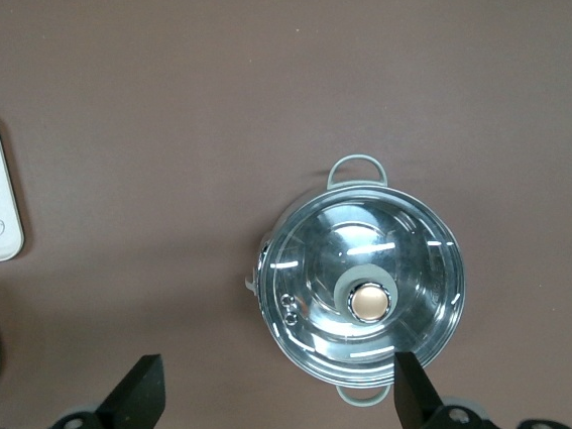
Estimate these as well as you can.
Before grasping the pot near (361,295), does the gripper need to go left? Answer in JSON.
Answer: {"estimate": false}
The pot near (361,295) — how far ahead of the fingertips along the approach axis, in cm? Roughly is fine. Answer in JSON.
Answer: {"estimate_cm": 24}
